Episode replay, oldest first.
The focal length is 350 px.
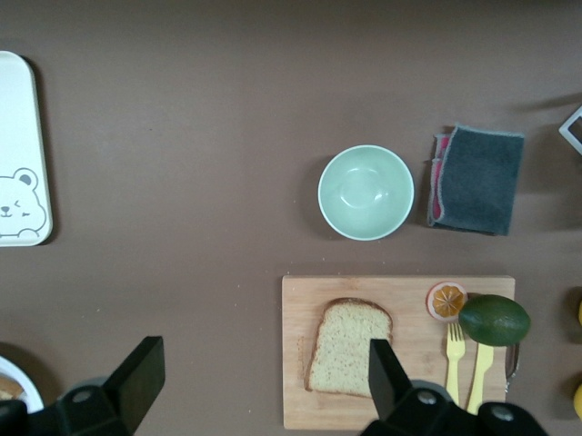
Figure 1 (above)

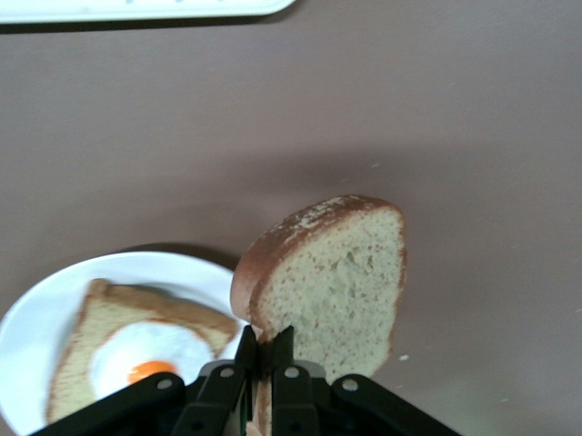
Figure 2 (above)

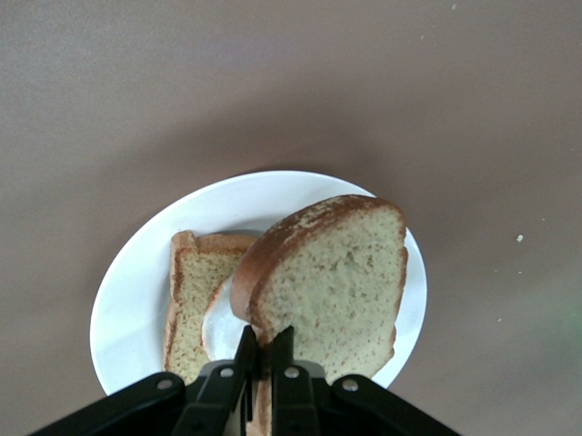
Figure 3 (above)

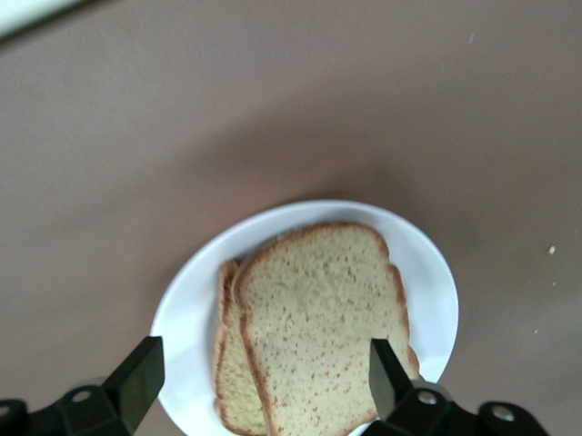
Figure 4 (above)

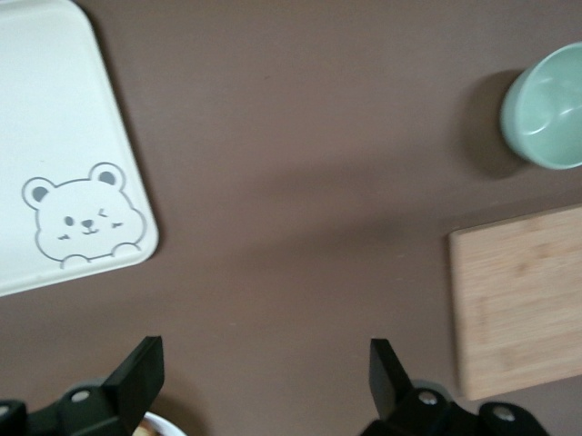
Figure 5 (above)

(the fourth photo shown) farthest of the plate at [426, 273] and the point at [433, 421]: the plate at [426, 273]
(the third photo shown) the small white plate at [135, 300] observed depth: 207 mm
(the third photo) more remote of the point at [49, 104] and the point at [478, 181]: the point at [478, 181]
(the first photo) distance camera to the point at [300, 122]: 483 mm
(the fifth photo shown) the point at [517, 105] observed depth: 345 mm
